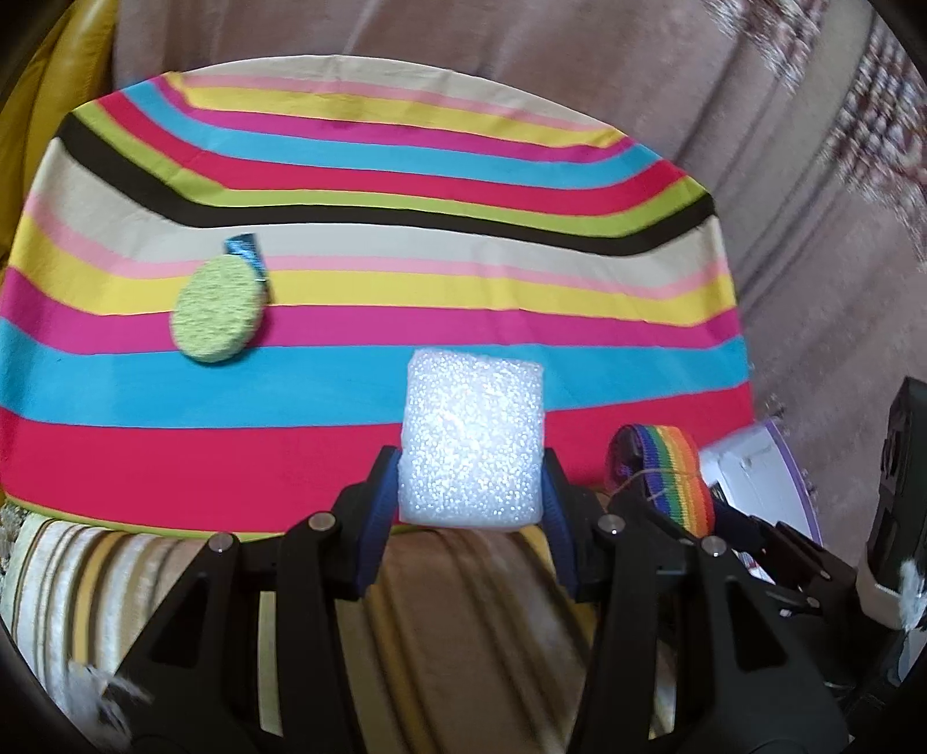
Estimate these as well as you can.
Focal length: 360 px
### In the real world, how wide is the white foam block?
4.6 cm.

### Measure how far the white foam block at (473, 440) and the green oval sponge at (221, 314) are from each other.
20.1 cm.

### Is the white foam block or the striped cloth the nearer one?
The white foam block.

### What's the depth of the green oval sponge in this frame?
20.0 cm.

